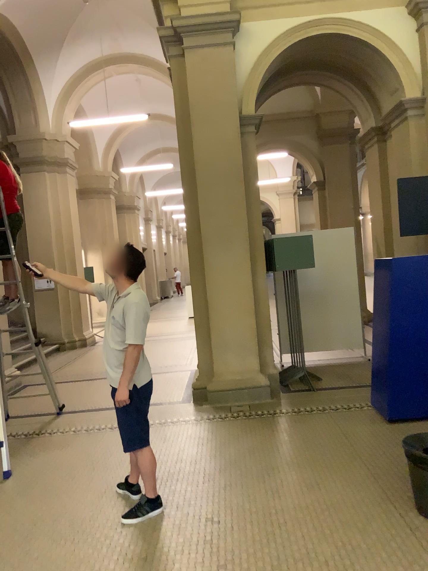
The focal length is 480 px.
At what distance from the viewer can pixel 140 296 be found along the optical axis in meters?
2.89

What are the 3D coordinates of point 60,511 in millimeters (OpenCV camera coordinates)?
(-1026, 1504, 3150)

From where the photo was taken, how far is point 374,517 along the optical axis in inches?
107

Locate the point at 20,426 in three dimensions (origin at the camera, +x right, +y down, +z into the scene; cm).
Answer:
(-194, 141, 473)

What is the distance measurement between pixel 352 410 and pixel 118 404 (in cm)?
265

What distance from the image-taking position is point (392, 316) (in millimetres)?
4191

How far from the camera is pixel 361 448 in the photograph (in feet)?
12.2

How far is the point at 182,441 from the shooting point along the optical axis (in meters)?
4.17

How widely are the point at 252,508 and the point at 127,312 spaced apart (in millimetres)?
1439

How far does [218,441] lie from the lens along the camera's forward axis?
4109mm

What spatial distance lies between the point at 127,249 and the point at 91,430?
2.45 meters

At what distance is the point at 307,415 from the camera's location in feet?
15.0

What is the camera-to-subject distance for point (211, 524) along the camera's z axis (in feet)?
9.23

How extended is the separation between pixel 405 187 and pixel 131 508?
349cm

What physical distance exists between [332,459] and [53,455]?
2.36 meters

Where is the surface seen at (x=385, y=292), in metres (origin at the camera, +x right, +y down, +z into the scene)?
(1.54, 0.08, 4.27)

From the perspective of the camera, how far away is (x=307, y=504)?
9.63 feet
